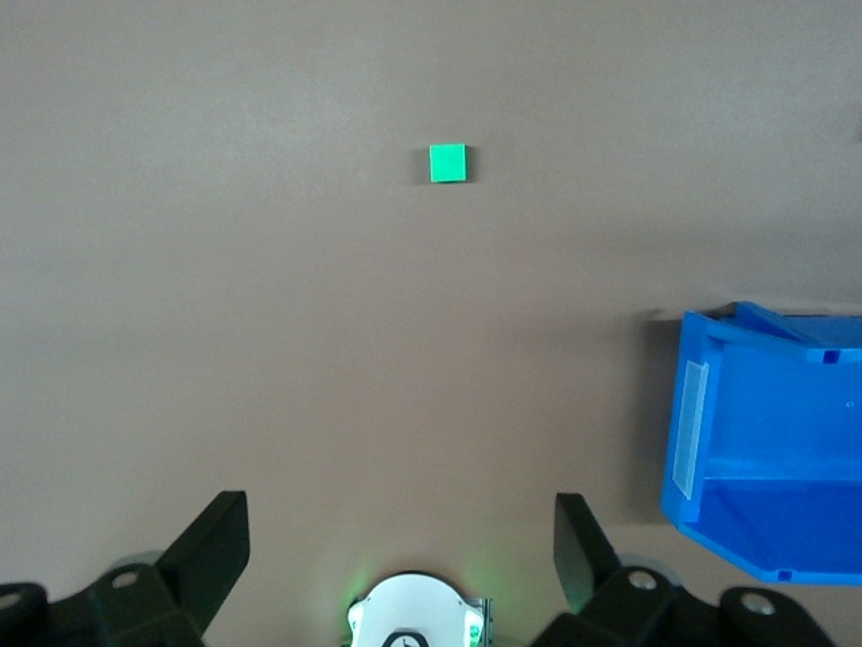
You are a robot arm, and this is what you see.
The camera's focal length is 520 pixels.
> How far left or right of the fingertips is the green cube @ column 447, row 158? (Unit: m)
right 0.023
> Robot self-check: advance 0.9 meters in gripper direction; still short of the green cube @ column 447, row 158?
Nope.
